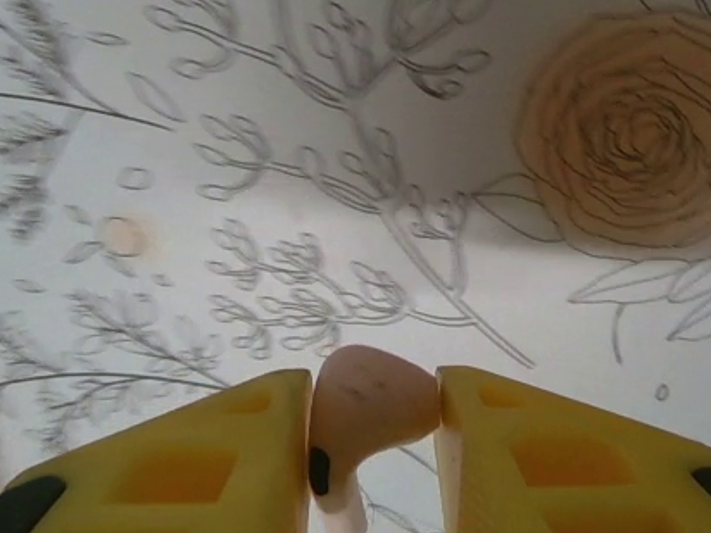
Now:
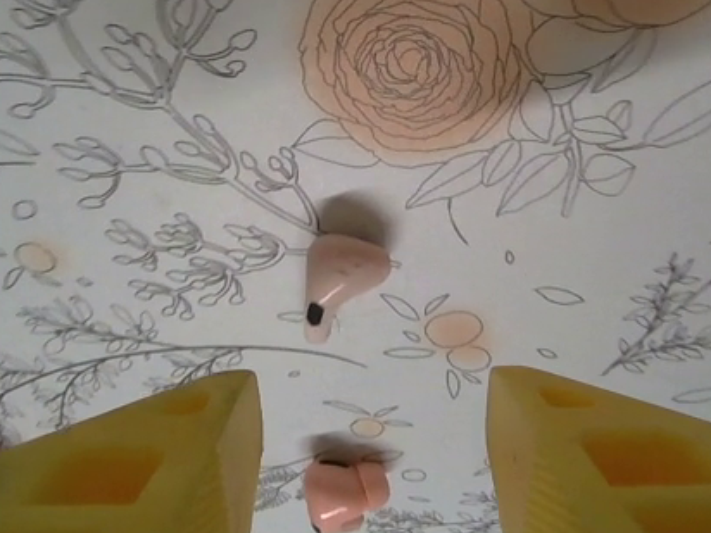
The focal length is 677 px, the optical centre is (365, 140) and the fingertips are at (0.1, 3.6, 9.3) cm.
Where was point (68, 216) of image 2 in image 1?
[180, 200]
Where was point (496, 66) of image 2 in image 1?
out of view
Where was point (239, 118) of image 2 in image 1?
[426, 145]
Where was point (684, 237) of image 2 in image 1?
out of view
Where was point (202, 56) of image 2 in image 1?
[418, 66]
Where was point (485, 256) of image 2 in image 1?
[635, 383]
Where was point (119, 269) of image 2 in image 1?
[209, 278]
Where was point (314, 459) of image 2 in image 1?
out of view
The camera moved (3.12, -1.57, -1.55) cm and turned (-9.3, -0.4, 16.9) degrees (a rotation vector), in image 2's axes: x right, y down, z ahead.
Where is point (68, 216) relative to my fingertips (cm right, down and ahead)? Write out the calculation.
Match in image 1: (180, 200)
Lens distortion: small
Corrected for the turn = (180, 200) rotated by (9.3, 0.4, -16.9) degrees = (196, 142)
Disparity in x = 196 - 68 = 128 px
Pixels from centre = 196 - 365 = -169 px
Depth = (focal length * move right - pixels from centre * move ahead) / disparity = (677 * 3.12 - (-169) * (-1.55)) / 128 = (2112.24 - 261.95) / 128 = 1850.29 / 128 = 14.5 cm
Right of the camera = (x - centre x) * depth / focal length = (68 - 365) * 14.5 / 677 = -6.4 cm
Down from the camera = (y - centre y) * depth / focal length = (216 - 140) * 14.5 / 677 = 1.6 cm
Offset = (right, down, depth) - fingertips = (-6.4, 1.6, 14.5) - (0.1, 3.6, 9.3) = (-6.5, -2.0, 5.2) cm
Between the fingers? no
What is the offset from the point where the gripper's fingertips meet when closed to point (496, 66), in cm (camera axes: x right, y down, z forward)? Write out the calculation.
Match in image 1: out of view, so can't triangulate
Depth ≈ 11.4 cm
Right of the camera = (x - centre x) * depth / focal length = (496 - 365) * 11.4 / 677 = 2.2 cm
Down from the camera = (y - centre y) * depth / focal length = (66 - 140) * 11.4 / 677 = -1.2 cm
Offset = (right, down, depth) - fingertips = (2.2, -1.2, 11.4) - (0.1, 3.6, 9.3) = (2.1, -4.8, 2.1) cm
Between the fingers? no
